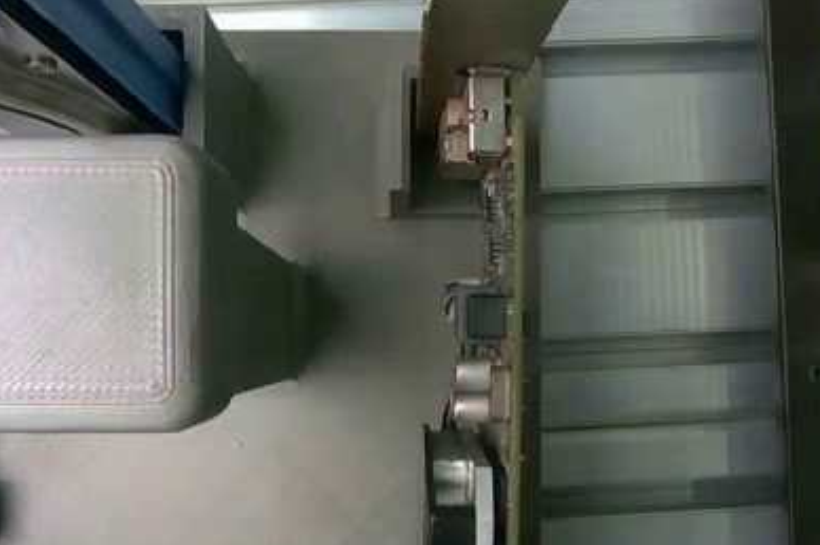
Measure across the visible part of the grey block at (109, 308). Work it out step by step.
Real size ~ 2.8 cm
Edge pixels: (109, 138), (109, 431)
Size in pixels = 431 - 138 = 293 px
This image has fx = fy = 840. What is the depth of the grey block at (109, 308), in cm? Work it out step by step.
Distance = focal length * real size / size in pixels = 840 * 2.8 / 293 = 8.0 cm
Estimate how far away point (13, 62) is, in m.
0.123
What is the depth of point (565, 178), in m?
0.225
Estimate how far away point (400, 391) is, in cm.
22.0
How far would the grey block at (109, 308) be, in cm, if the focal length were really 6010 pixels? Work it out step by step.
Distance = focal length * real size / size in pixels = 6010 * 2.8 / 293 = 57.4 cm
